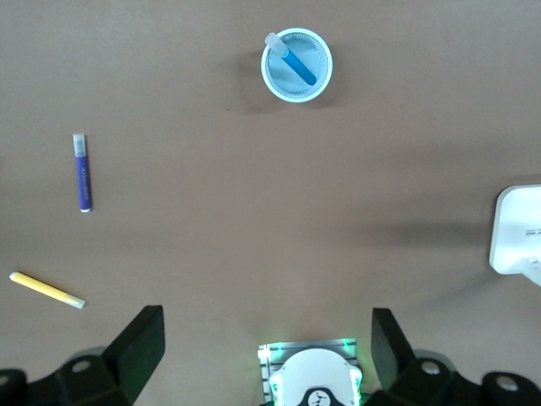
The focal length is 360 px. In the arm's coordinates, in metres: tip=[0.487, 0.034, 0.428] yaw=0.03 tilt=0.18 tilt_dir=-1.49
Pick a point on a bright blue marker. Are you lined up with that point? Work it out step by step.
Bright blue marker: at (277, 45)
Where the gripper would land: (282, 148)
Gap right in the picture ≈ -0.002 m
Gap up in the picture ≈ 0.147 m
Picture right, in the arm's axes = (cos(yaw), sin(yaw)) = (cos(0.03), sin(0.03)) = (1.000, 0.030)
Picture up, in the arm's axes = (-sin(yaw), cos(yaw)) = (-0.030, 1.000)
Move = gap right × picture right + gap up × picture up = -0.002 × (1.000, 0.030) + 0.147 × (-0.030, 1.000) = (-0.006, 0.147) m
Target = tip + move = (0.487, 0.034) + (-0.006, 0.147) = (0.481, 0.181) m
Distance to move = √((-0.006)² + 0.147²) = 0.147 m
Lined up (within 0.02 m)? 0.147 ≥ 0.02, so no
